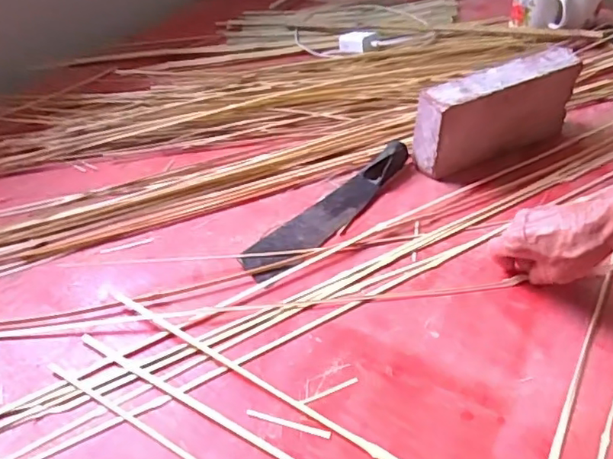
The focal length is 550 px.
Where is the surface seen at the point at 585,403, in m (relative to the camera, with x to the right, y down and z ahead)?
(0.251, 0.157, 0.499)

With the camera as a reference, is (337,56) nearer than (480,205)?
No

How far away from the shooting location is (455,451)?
470 millimetres

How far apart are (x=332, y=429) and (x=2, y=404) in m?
0.301

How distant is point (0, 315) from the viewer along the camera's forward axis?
1.909 feet

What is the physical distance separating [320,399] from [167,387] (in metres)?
0.143

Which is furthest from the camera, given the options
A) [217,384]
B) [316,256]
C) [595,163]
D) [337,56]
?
[337,56]

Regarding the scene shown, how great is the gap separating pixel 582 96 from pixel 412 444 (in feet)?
2.053

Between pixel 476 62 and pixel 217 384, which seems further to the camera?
pixel 476 62

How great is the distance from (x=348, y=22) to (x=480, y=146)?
0.470 m

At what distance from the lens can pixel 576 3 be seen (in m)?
0.952

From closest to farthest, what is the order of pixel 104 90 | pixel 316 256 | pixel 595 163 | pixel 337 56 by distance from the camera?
pixel 316 256 → pixel 595 163 → pixel 104 90 → pixel 337 56

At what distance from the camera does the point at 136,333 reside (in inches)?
22.32

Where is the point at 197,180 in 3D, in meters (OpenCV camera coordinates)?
(-0.144, -0.065, 0.732)

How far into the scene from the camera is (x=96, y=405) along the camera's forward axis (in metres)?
0.503

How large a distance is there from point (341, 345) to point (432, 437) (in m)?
0.121

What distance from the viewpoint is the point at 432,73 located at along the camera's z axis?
861mm

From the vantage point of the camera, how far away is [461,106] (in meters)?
0.661

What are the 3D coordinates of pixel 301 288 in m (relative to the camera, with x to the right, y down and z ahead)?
(-0.005, 0.064, 0.597)

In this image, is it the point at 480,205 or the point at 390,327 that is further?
the point at 480,205

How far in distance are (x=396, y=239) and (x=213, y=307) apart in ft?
0.736

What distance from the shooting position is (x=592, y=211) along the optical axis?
49.8 cm

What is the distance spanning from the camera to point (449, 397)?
50.6 centimetres
